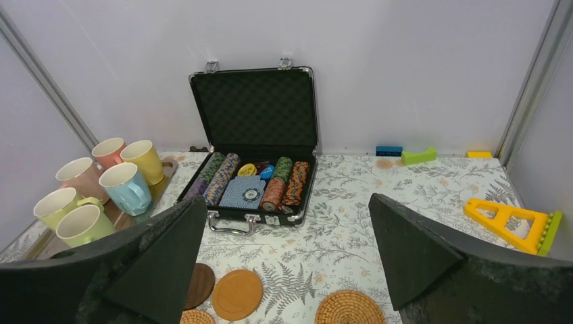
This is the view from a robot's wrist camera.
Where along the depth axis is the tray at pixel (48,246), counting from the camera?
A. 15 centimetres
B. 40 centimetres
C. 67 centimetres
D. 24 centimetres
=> C
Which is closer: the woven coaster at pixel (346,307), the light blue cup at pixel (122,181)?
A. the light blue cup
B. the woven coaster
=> B
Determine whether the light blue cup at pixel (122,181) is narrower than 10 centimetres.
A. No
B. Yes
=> B
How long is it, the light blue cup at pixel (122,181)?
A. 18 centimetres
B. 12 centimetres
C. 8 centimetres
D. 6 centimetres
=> B
